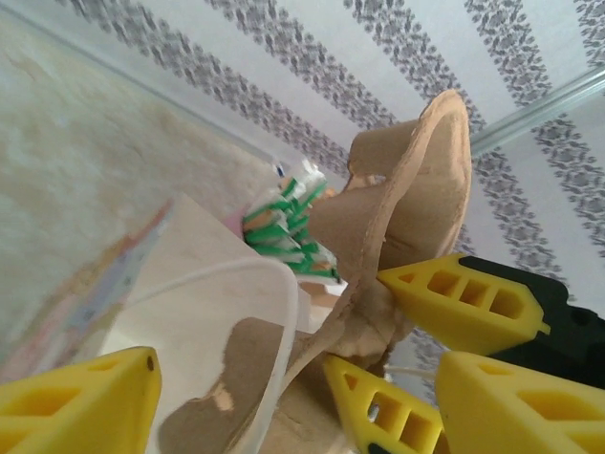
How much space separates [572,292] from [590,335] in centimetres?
70.1

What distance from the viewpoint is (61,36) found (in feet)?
1.705

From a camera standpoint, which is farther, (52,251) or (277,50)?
(277,50)

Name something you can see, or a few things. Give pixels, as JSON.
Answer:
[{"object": "carrier", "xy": [417, 190]}]

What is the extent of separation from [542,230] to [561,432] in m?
0.828

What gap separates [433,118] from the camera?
14.3 centimetres

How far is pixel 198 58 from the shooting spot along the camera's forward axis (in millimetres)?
604

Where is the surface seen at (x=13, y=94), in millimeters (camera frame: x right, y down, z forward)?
(-341, -157, 435)

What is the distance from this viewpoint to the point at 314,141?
0.826 metres

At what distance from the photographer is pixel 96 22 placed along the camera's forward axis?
1.723 ft

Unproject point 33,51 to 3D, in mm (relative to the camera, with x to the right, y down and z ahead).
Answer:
(-350, -229, 480)

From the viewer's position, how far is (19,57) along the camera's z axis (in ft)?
1.512

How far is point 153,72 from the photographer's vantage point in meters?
0.609

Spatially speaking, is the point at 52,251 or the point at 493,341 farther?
the point at 52,251

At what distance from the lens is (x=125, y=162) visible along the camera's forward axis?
1.699 feet

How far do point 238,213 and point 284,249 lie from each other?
81 millimetres

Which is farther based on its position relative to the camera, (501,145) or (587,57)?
(501,145)

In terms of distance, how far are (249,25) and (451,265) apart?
0.545m
